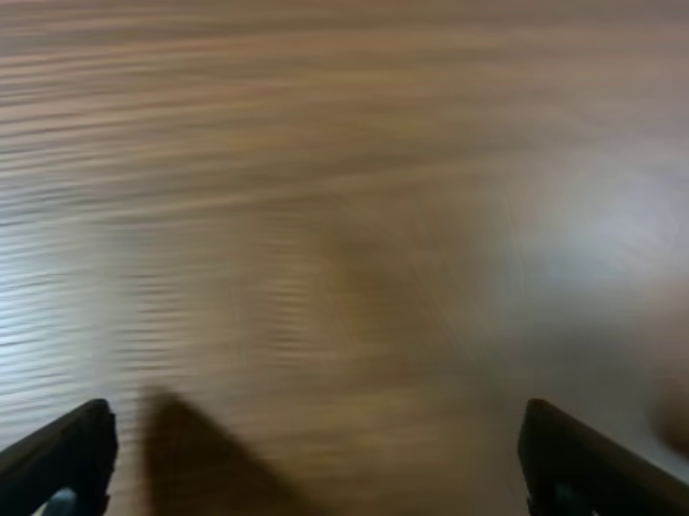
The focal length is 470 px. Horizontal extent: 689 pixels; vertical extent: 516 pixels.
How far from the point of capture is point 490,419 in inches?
4.96

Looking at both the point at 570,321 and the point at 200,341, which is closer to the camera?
the point at 200,341

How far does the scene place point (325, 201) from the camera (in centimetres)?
12.6

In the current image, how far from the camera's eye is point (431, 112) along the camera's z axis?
0.448ft

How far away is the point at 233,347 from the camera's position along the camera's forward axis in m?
0.115

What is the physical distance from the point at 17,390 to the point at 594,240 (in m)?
0.159

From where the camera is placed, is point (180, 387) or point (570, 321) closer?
point (180, 387)

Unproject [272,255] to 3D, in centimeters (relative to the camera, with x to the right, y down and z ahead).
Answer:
(-1.9, -0.1, 12.1)

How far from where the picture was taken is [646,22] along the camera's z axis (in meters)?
0.159

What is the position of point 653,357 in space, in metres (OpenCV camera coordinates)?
(0.090, 0.029, 0.139)

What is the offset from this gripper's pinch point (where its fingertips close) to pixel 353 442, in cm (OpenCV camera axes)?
(0.8, 1.3, 2.3)

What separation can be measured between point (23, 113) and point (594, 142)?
0.162 metres

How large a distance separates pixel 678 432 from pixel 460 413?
0.220 ft

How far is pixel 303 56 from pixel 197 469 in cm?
11.2

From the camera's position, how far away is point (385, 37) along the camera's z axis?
0.137 meters

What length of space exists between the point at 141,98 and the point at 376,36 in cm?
6.9

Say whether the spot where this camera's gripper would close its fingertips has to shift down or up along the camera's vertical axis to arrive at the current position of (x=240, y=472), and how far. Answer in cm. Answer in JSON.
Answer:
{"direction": "down", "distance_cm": 1.8}

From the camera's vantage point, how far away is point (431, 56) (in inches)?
5.49

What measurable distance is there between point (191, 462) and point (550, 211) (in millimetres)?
119

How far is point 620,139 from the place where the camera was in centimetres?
14.9

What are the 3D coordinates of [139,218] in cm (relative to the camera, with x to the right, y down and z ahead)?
(-5.2, -1.0, 11.5)

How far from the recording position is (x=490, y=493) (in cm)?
12.3

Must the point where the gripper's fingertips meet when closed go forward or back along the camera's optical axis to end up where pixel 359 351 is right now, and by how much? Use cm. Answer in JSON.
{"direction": "forward", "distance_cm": 2.7}

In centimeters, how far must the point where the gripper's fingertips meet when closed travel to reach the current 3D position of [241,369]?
2.9
